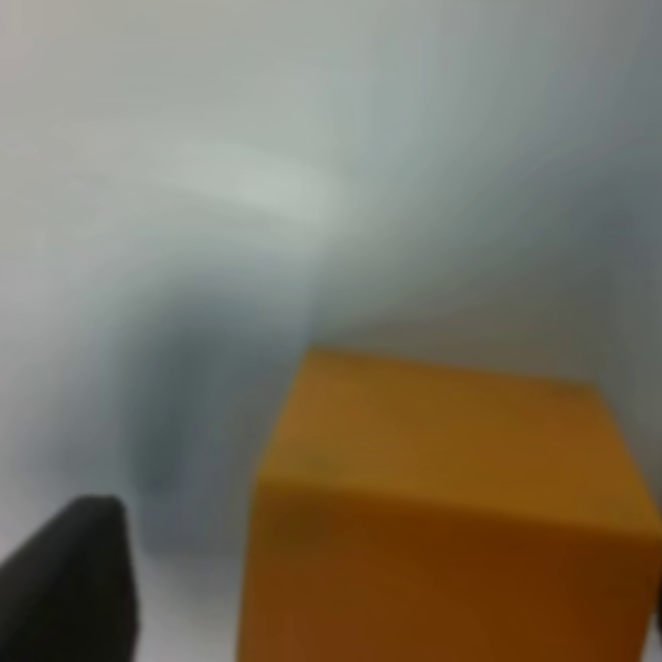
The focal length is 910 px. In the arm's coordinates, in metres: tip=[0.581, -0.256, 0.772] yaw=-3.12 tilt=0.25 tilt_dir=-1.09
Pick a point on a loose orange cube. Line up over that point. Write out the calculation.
Loose orange cube: pixel (452, 518)
Where the gripper would land: (375, 530)
Offset right in the picture ≈ 0.008 m
Offset up in the picture ≈ 0.013 m
Picture right, in the arm's axes = (cos(yaw), sin(yaw)) = (cos(-3.12), sin(-3.12)) = (-1.000, -0.022)
Picture up, in the arm's axes = (-sin(yaw), cos(yaw)) = (0.022, -1.000)
Move = offset right · picture right + offset up · picture up = 0.008 · (-1.000, -0.022) + 0.013 · (0.022, -1.000) = (-0.008, -0.013) m
Goal = tip + move = (0.581, -0.256) + (-0.008, -0.013) = (0.573, -0.269) m
Distance to move = √((-0.008)² + (-0.013)²) = 0.015 m
Lined up before the move (within 0.02 m)? 0.015 < 0.02, so yes
